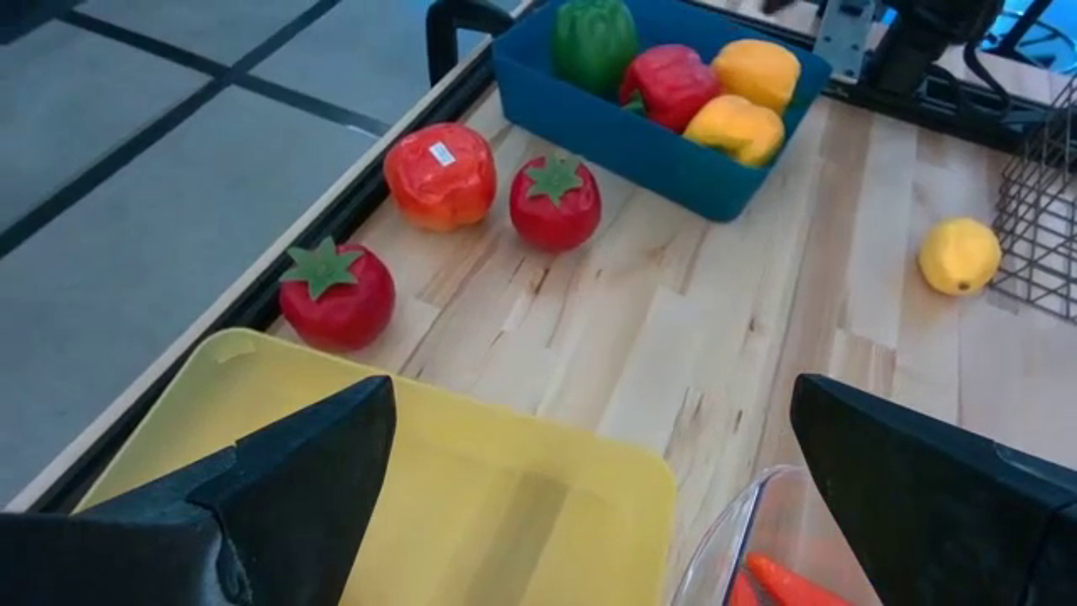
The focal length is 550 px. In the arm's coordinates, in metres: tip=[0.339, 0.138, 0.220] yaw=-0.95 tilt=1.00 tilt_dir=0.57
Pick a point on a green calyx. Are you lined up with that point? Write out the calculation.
Green calyx: pixel (323, 263)
Where the gripper would land, going straight down: (530, 601)
Gap right in the image ≈ -0.128 m
Gap up in the image ≈ 0.164 m
Image right, in the arm's axes = (cos(yaw), sin(yaw)) = (cos(-0.95), sin(-0.95)) = (0.582, -0.813)
Image up, in the arm's axes = (-sin(yaw), cos(yaw)) = (0.813, 0.582)
Move = gap right * image right + gap up * image up = -0.128 * (0.582, -0.813) + 0.164 * (0.813, 0.582) = (0.059, 0.200) m
Goal = tip + move = (0.339, 0.138) + (0.059, 0.200) = (0.398, 0.338) m
Distance to move = sqrt(0.059^2 + 0.200^2) = 0.209 m
Lined up (within 0.02 m)? 0.209 >= 0.02, so no
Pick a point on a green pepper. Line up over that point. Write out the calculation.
Green pepper: pixel (596, 42)
Where the gripper would land, going straight down: (530, 601)
Gap right in the image ≈ 0.046 m
Gap up in the image ≈ 0.419 m
Image right, in the arm's axes = (cos(yaw), sin(yaw)) = (cos(-0.95), sin(-0.95)) = (0.582, -0.813)
Image up, in the arm's axes = (-sin(yaw), cos(yaw)) = (0.813, 0.582)
Move = gap right * image right + gap up * image up = 0.046 * (0.582, -0.813) + 0.419 * (0.813, 0.582) = (0.367, 0.206) m
Goal = tip + move = (0.339, 0.138) + (0.367, 0.206) = (0.706, 0.344) m
Distance to move = sqrt(0.367^2 + 0.206^2) = 0.421 m
Lined up before the move (within 0.02 m)? 0.421 >= 0.02, so no
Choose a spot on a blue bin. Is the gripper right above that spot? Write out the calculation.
Blue bin: pixel (685, 170)
Where the gripper would land, going straight down: (530, 601)
Gap right in the image ≈ 0.114 m
Gap up in the image ≈ 0.293 m
Image right, in the arm's axes = (cos(yaw), sin(yaw)) = (cos(-0.95), sin(-0.95)) = (0.582, -0.813)
Image up, in the arm's axes = (-sin(yaw), cos(yaw)) = (0.813, 0.582)
Move = gap right * image right + gap up * image up = 0.114 * (0.582, -0.813) + 0.293 * (0.813, 0.582) = (0.305, 0.078) m
Goal = tip + move = (0.339, 0.138) + (0.305, 0.078) = (0.644, 0.216) m
Distance to move = sqrt(0.305^2 + 0.078^2) = 0.315 m
Lined up (within 0.02 m)? 0.315 >= 0.02, so no
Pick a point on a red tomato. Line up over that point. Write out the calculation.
Red tomato: pixel (556, 201)
Where the gripper would land, going straight down: (530, 601)
Gap right in the image ≈ 0.010 m
Gap up in the image ≈ 0.230 m
Image right, in the arm's axes = (cos(yaw), sin(yaw)) = (cos(-0.95), sin(-0.95)) = (0.582, -0.813)
Image up, in the arm's axes = (-sin(yaw), cos(yaw)) = (0.813, 0.582)
Move = gap right * image right + gap up * image up = 0.010 * (0.582, -0.813) + 0.230 * (0.813, 0.582) = (0.193, 0.126) m
Goal = tip + move = (0.339, 0.138) + (0.193, 0.126) = (0.532, 0.264) m
Distance to move = sqrt(0.193^2 + 0.126^2) = 0.230 m
Lined up before the move (within 0.02 m)? 0.230 >= 0.02, so no
